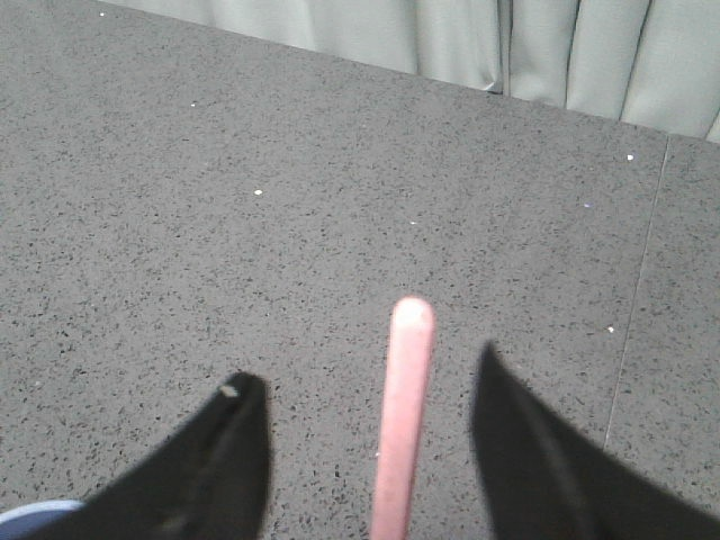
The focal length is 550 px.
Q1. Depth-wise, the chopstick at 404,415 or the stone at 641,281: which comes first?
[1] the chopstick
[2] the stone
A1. [1]

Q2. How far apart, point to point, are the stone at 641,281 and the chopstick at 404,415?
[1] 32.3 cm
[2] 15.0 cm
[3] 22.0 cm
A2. [1]

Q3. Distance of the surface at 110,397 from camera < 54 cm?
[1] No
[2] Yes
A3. [2]

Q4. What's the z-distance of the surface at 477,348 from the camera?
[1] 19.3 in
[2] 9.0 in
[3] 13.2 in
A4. [3]

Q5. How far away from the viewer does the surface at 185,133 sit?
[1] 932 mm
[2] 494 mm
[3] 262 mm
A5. [2]

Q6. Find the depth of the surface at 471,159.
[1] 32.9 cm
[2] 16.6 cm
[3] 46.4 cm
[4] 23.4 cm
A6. [3]

